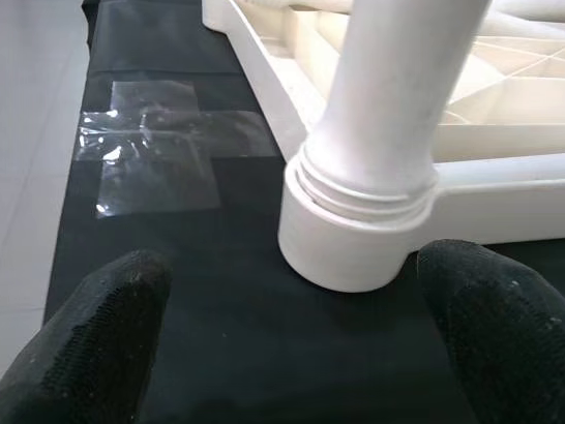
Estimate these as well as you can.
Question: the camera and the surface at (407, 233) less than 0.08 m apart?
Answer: Nope.

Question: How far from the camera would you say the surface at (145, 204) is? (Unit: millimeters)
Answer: 216 mm.

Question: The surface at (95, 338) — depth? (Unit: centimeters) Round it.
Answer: 7 cm.

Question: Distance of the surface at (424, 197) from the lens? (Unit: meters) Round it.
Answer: 0.15 m.

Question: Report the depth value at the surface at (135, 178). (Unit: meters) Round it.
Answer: 0.23 m.

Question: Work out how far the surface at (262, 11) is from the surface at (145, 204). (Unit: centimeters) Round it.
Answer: 26 cm.

